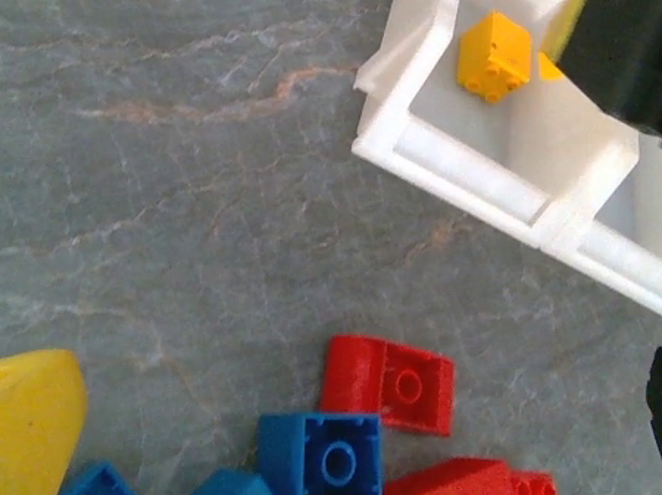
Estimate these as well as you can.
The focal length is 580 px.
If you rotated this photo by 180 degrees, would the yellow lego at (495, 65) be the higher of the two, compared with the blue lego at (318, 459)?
no
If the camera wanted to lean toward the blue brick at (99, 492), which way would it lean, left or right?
left
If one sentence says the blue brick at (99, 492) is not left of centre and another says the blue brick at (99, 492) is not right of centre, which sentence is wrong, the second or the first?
the first
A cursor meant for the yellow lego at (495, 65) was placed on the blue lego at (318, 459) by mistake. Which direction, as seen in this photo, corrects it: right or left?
right
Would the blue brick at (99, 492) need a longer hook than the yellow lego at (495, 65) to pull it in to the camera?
no
